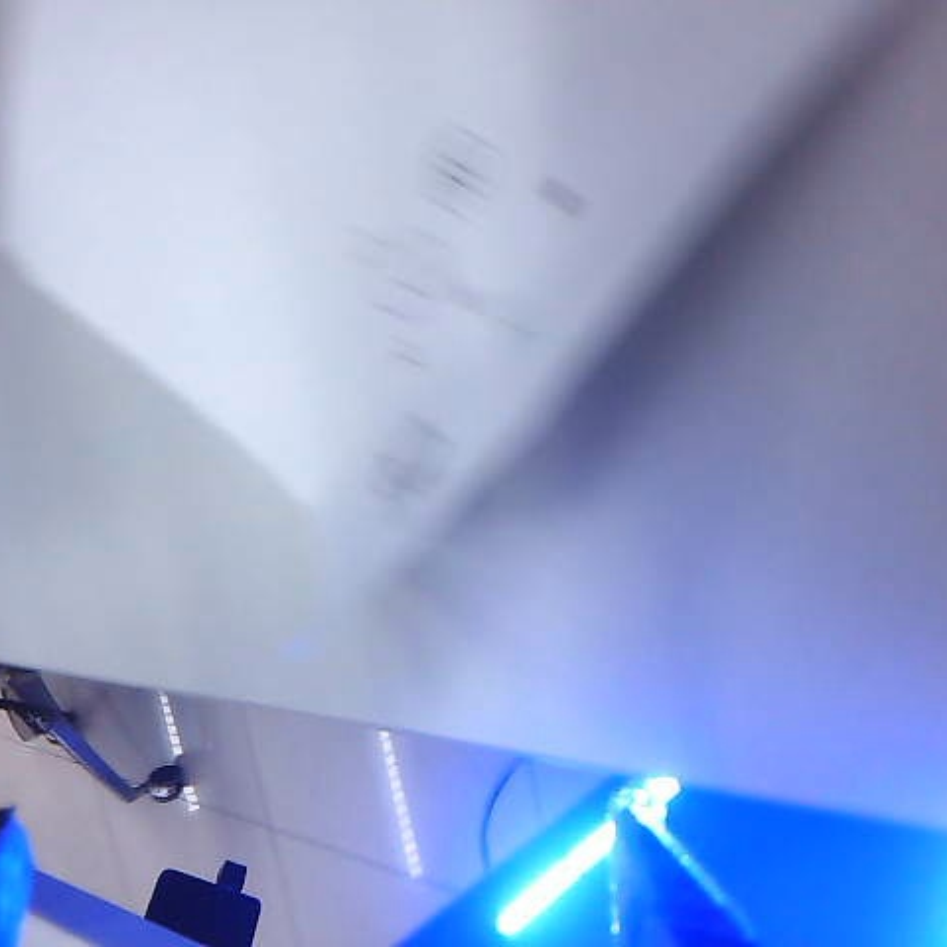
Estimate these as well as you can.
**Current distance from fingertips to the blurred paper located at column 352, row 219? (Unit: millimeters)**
about 120 millimeters

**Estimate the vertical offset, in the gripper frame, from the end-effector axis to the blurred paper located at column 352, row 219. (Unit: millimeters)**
up 31 millimeters

